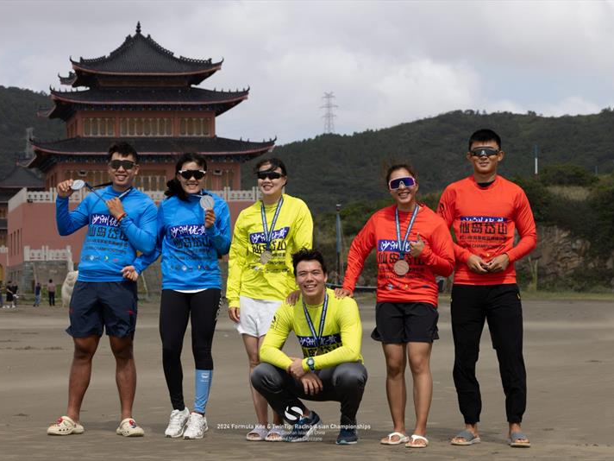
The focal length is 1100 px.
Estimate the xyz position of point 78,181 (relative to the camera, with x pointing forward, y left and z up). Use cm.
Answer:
(741, 155, 33)

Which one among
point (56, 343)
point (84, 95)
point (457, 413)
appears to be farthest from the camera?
point (84, 95)

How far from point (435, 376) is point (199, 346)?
5.75 metres

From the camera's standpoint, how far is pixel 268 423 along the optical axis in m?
7.51

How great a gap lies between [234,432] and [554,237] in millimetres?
50818

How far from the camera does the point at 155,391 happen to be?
1094cm

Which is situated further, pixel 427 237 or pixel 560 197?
pixel 560 197

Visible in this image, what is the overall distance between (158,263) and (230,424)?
42984mm

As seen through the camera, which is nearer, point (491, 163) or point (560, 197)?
point (491, 163)

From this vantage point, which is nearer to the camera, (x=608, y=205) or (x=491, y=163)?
(x=491, y=163)

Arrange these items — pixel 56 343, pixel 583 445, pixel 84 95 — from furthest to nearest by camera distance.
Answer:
pixel 84 95 > pixel 56 343 > pixel 583 445

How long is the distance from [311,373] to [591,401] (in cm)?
384

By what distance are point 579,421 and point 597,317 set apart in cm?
2279

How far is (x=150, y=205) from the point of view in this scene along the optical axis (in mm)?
7571

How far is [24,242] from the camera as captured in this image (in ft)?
173

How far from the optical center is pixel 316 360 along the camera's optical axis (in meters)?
6.86

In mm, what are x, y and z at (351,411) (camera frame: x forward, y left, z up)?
(6945, -281, -1142)

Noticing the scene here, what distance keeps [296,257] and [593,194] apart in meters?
52.4

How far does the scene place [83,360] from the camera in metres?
7.51

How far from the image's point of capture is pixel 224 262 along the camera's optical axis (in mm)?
50711

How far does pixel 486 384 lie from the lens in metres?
11.5

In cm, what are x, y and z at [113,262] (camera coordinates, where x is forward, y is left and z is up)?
(747, 132, -21)

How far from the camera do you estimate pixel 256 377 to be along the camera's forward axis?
275 inches
